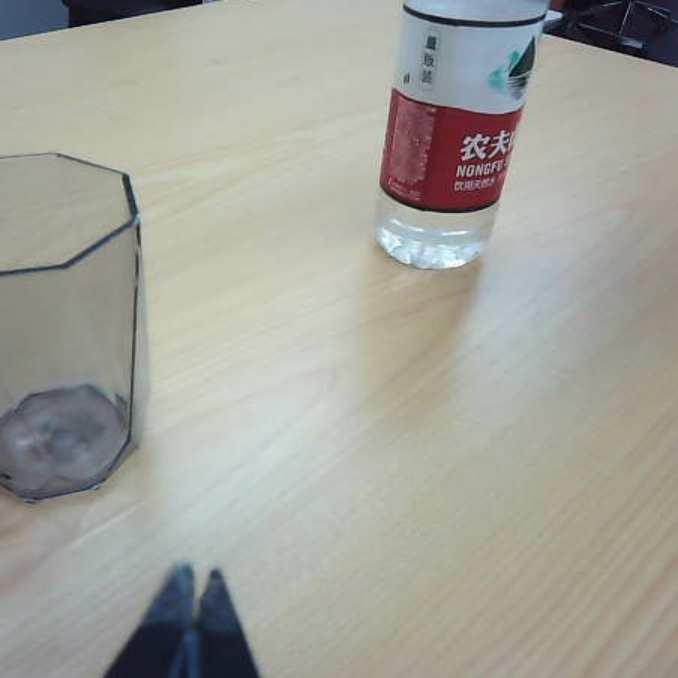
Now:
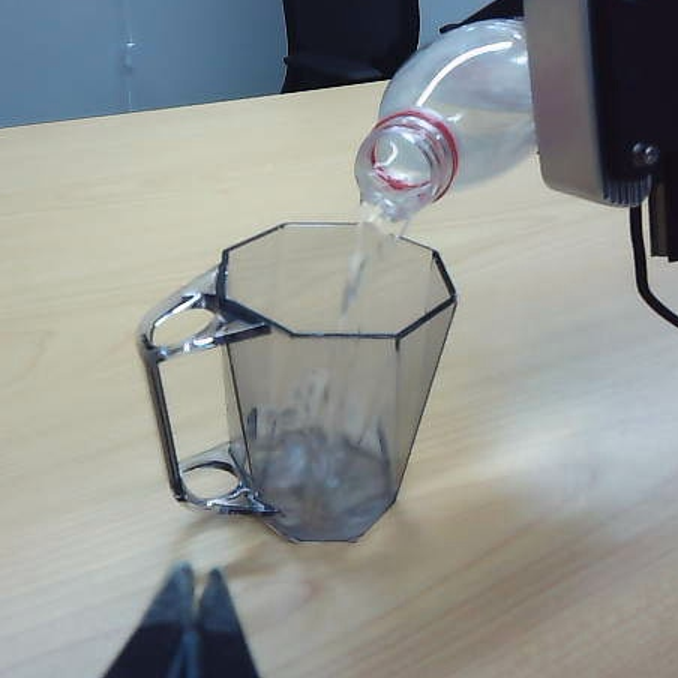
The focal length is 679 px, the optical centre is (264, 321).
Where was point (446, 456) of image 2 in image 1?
[197, 385]
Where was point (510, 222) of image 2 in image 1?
[271, 147]
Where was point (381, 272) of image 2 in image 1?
[78, 204]
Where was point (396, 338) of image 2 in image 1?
[64, 268]
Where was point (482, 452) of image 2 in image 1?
[232, 374]
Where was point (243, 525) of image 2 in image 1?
out of view
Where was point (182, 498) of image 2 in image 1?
out of view
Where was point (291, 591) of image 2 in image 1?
[28, 552]
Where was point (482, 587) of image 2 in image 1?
[225, 504]
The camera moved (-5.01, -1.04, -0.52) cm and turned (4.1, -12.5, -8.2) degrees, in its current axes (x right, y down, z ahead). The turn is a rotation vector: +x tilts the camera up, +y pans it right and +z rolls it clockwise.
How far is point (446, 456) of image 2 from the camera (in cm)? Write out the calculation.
In image 1: (197, 385)
Lens distortion: small
Corrected for the turn = (197, 385) rotated by (-4.1, 12.5, 8.2) degrees = (333, 435)
Parallax in x = 333 - 446 = -113 px
Pixels from centre = 333 - 264 = 69 px
Depth = (focal length × move right - pixels from centre × move ahead) / parallax = (679 × (-5.01) - 69 × (-0.52)) / (-113) = (-3401.79 - (-35.88)) / (-113) = -3365.91 / (-113) = 29.8 cm
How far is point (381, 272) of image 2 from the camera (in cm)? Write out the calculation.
In image 1: (78, 204)
Lens distortion: small
Corrected for the turn = (78, 204) rotated by (-4.1, 12.5, 8.2) degrees = (245, 243)
Parallax in x = 245 - 381 = -136 px
Pixels from centre = 245 - 264 = -19 px
Depth = (focal length × move right - pixels from centre × move ahead) / parallax = (679 × (-5.01) - (-19) × (-0.52)) / (-136) = (-3401.79 - 9.88) / (-136) = -3411.67 / (-136) = 25.1 cm
